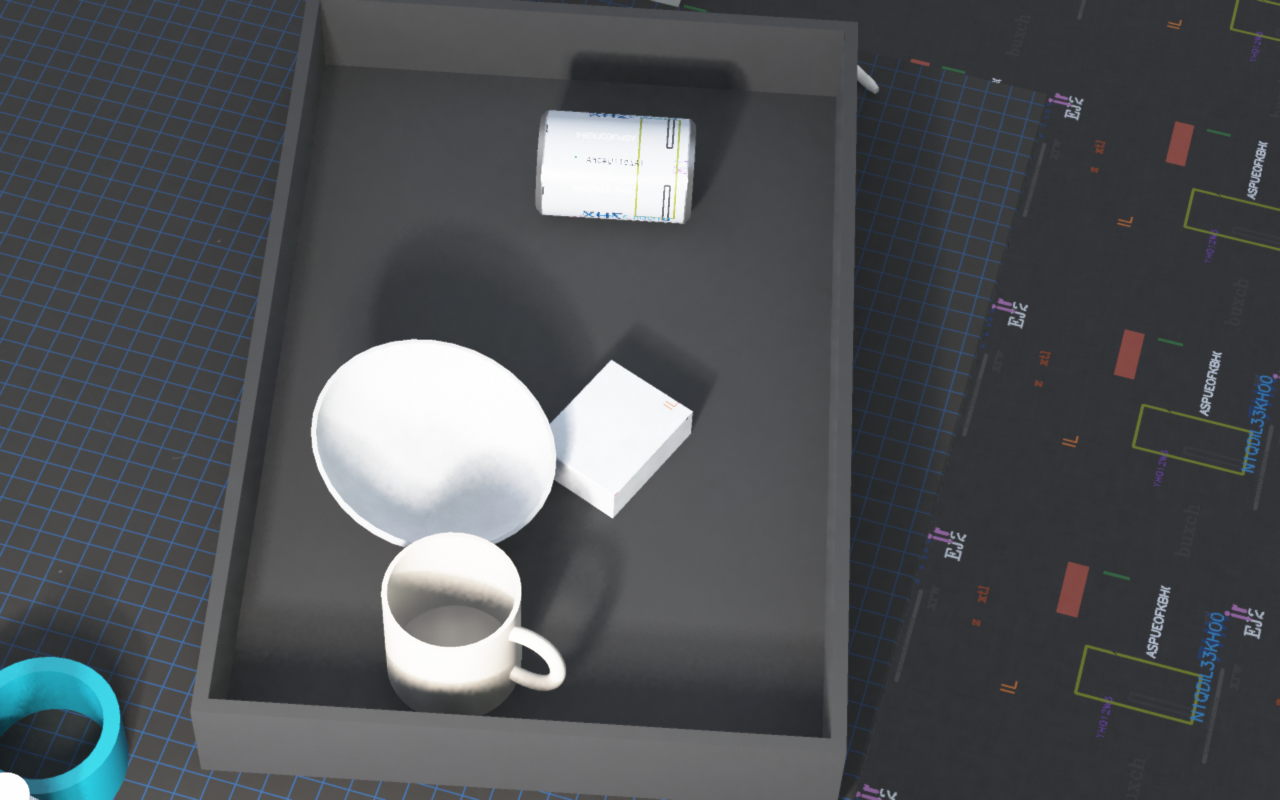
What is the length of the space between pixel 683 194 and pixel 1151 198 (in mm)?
1394

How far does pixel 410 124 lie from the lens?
2153mm

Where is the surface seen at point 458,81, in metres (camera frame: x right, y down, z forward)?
(-0.135, -0.237, 2.178)

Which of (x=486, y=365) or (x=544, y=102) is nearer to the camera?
(x=486, y=365)

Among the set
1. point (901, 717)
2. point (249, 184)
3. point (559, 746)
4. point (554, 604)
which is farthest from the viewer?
point (901, 717)

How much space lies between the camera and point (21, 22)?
2202 mm

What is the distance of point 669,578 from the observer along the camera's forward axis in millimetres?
1935

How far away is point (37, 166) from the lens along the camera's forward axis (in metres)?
2.122

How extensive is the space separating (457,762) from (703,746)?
0.156 meters

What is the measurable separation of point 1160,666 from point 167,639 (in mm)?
1370

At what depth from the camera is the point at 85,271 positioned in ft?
6.788

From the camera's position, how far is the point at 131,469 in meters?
1.974

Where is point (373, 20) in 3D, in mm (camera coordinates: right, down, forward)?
(-195, -277, 2142)

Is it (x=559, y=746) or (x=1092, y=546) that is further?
(x=1092, y=546)

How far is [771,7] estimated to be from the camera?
3.484m

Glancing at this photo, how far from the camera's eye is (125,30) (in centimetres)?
220.1

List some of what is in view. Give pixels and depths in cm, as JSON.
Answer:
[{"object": "bowl", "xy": [432, 443], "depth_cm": 194.8}, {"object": "box", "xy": [616, 437], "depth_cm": 196.5}]

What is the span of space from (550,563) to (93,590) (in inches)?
11.79
